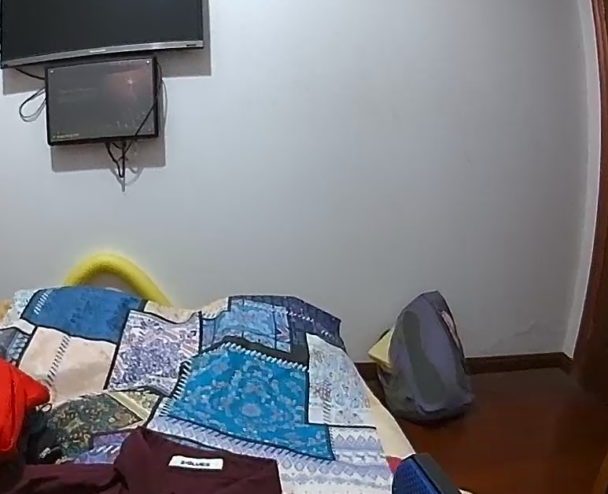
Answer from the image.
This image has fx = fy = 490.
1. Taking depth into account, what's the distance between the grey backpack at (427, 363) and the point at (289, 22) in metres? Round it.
1.26m
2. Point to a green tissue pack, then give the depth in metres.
I don't see the green tissue pack anywhere in the frame.
